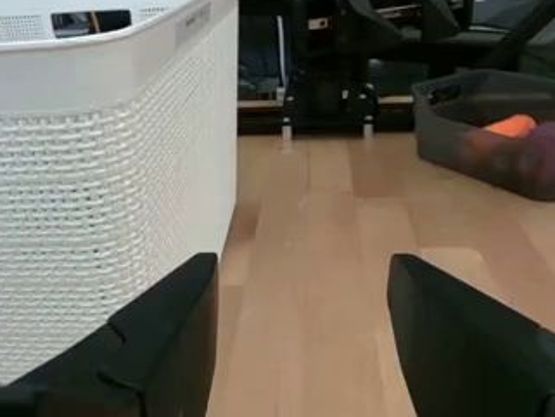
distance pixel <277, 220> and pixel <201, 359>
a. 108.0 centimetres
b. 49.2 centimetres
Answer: b. 49.2 centimetres
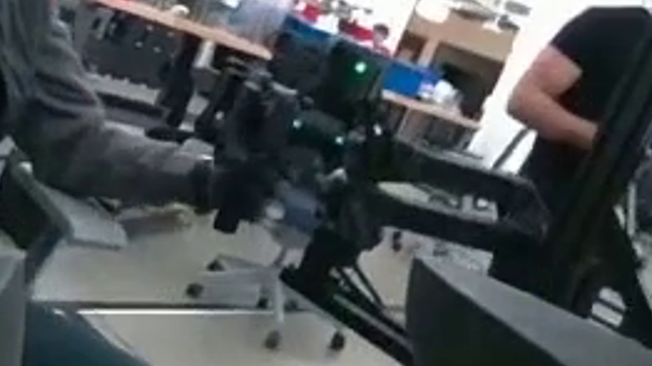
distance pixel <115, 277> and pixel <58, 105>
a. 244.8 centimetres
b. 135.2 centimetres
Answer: a. 244.8 centimetres
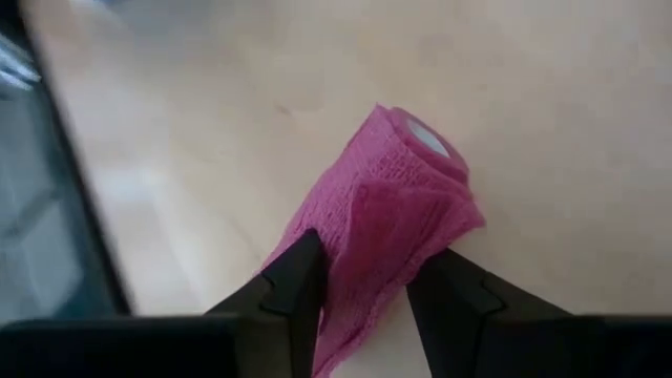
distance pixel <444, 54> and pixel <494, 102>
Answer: 2.9 centimetres.
